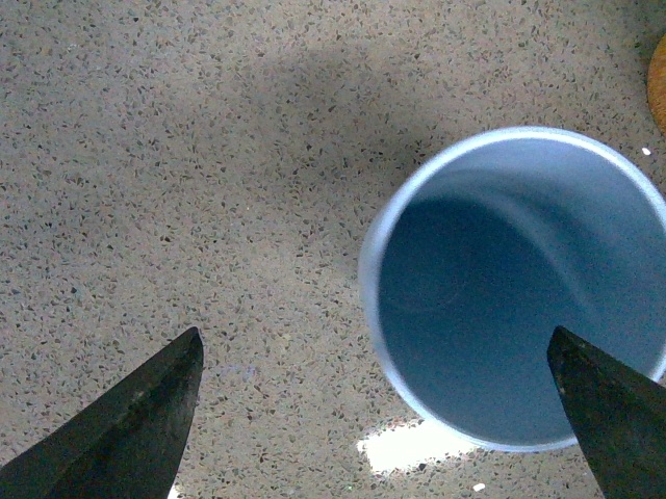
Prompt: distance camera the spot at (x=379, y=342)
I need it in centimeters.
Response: 8.7

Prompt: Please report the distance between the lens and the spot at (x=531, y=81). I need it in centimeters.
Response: 20.6

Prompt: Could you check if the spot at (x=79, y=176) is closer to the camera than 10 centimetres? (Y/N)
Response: N.

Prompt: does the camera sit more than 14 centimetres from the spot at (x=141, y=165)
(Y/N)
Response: Y.

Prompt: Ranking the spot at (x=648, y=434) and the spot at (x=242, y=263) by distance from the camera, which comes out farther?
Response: spot at (x=242, y=263)

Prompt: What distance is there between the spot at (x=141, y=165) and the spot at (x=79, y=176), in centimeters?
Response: 2.8

